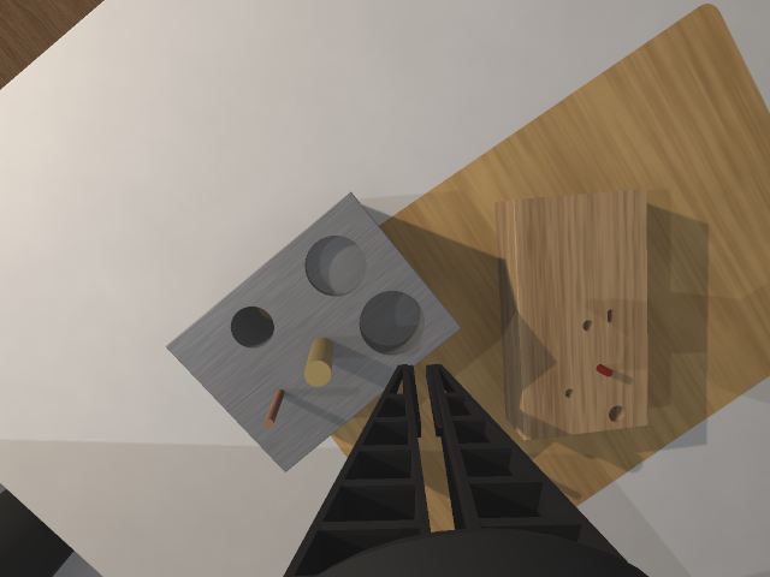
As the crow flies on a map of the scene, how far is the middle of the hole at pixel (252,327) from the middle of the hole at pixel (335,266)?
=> about 5.2 centimeters
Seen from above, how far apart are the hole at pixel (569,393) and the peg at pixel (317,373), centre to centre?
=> about 15.7 centimeters
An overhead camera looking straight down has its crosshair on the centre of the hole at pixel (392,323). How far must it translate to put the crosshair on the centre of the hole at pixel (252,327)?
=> about 7.0 centimeters
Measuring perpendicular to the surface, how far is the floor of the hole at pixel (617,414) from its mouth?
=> about 1.1 centimeters
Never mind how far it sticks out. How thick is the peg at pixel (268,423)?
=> about 0.4 centimeters
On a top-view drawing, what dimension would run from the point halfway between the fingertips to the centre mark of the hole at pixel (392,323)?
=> about 0.2 centimeters
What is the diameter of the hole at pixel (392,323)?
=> about 3.4 centimeters
